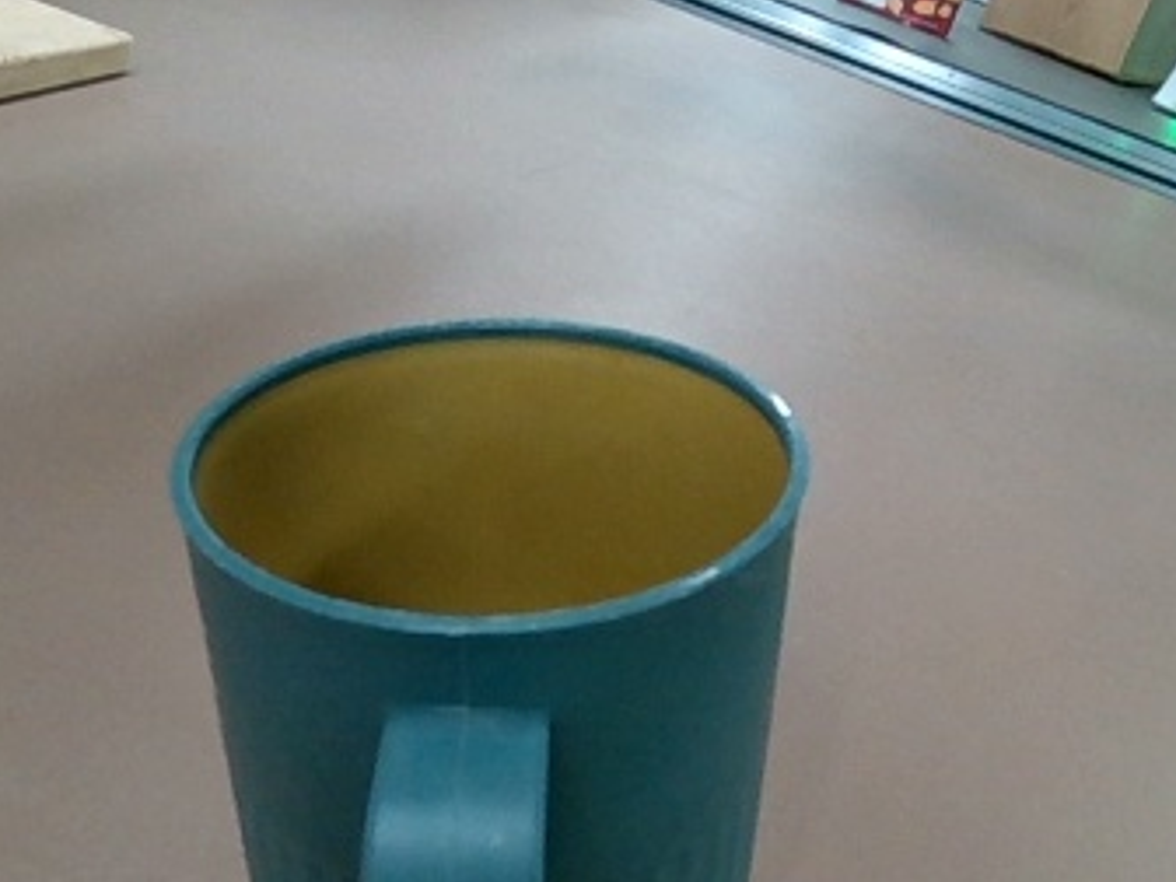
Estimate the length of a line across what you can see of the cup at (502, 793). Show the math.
Real size ≈ 7.0 cm
Endpoints: (243, 844), (765, 742)
Apparent size = √((765 - 243)² + (844 - 742)²) = 532 px
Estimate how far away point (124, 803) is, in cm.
23.6
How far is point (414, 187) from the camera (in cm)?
61.2
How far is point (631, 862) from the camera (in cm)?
16.7
